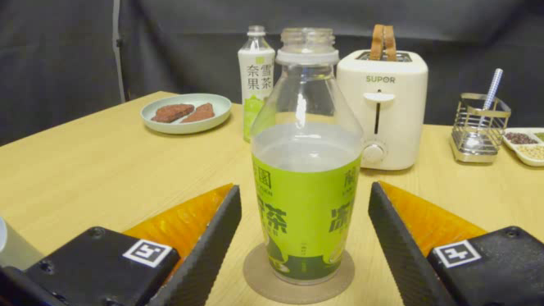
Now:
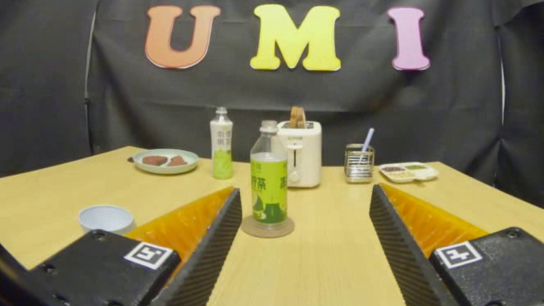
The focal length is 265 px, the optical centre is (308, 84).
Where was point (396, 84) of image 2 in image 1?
[517, 9]
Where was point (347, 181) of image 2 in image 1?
[458, 159]
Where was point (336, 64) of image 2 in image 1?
out of view
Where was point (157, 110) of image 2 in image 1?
[195, 42]
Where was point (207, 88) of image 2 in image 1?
[257, 9]
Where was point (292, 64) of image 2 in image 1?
out of view
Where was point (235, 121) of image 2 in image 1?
hidden
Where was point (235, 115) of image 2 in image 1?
hidden
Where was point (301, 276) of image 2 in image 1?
out of view
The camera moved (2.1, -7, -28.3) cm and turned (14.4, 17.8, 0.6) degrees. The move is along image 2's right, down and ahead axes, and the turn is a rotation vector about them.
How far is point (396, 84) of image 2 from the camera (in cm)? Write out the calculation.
In image 1: (517, 9)
Lens distortion: too large to triangulate
Depth ≈ 92.0 cm
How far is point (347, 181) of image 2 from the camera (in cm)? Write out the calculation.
In image 1: (458, 159)
Lens distortion: too large to triangulate
Depth ≈ 65.9 cm
